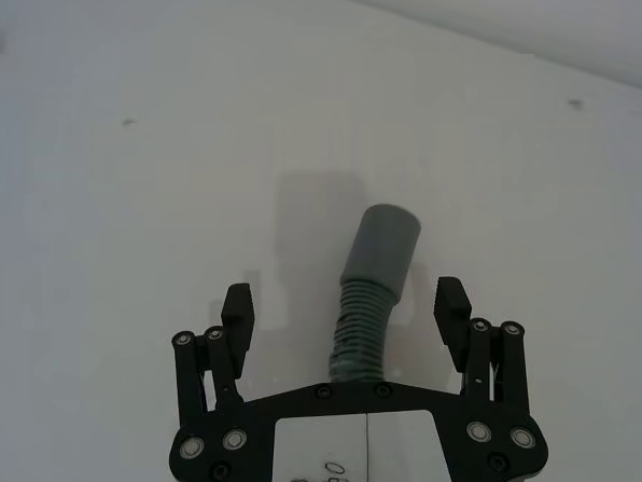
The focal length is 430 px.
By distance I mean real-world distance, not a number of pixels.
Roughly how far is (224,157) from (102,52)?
125mm

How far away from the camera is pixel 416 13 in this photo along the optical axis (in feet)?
0.956

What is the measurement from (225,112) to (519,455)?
8.98 inches

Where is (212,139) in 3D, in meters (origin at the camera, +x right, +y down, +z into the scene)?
(-0.063, -0.059, 0.246)

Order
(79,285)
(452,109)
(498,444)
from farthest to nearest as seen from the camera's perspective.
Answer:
(452,109)
(79,285)
(498,444)

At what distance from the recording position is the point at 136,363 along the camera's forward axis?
0.189m

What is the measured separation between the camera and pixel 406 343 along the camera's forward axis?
7.80 inches

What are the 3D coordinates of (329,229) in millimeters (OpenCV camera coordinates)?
(4, -6, 215)

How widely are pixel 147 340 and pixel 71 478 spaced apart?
0.059 m

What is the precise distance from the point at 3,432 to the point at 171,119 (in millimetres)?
177

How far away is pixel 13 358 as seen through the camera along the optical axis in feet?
0.631

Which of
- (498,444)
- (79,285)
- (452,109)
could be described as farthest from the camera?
(452,109)

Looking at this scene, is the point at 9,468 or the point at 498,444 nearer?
the point at 498,444

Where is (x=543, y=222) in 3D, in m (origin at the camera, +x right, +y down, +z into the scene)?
(0.118, -0.010, 0.220)

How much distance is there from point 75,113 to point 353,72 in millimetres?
172

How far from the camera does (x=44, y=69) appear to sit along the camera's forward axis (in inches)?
10.76

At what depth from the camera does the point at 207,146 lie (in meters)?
0.244

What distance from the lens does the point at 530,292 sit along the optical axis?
20.7 centimetres

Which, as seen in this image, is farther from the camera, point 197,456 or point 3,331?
point 3,331

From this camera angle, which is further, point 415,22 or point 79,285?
point 415,22

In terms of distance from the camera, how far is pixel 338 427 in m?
0.108

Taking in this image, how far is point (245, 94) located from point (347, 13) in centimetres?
9.7

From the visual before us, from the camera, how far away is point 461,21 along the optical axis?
0.933 feet
